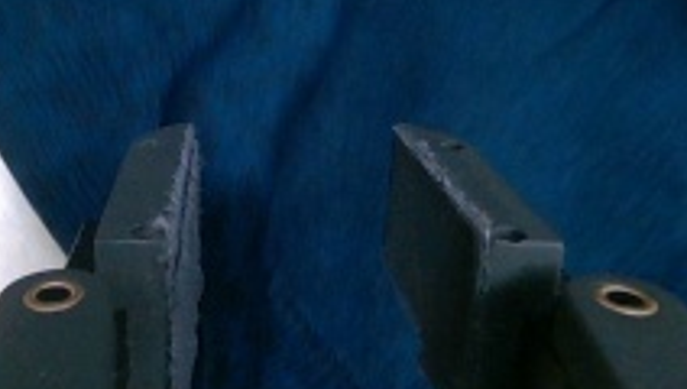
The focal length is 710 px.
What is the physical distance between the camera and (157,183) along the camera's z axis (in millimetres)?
87

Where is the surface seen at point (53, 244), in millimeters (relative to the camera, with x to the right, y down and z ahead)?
(-61, 11, 143)

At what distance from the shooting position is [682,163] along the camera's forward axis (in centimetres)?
18.4

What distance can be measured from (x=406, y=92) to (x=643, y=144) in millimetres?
59

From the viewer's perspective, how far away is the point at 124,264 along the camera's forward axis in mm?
75

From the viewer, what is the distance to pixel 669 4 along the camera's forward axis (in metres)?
0.19

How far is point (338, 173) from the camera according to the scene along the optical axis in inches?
6.38

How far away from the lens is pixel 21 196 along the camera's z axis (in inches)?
5.65

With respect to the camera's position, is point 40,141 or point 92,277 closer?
point 92,277

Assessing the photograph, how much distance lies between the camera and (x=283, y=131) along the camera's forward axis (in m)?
0.16

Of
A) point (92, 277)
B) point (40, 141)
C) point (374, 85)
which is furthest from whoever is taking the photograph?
point (374, 85)

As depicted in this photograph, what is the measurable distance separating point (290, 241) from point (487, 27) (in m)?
0.07

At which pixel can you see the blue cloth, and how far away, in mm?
(455,27), 175 mm

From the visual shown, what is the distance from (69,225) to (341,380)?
6.2 centimetres

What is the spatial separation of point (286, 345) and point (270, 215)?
28 millimetres

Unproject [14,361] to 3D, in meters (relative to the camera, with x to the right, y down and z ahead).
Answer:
(-0.029, 0.015, 0.059)

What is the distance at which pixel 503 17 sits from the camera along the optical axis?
17.8 cm

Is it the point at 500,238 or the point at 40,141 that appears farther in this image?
the point at 40,141
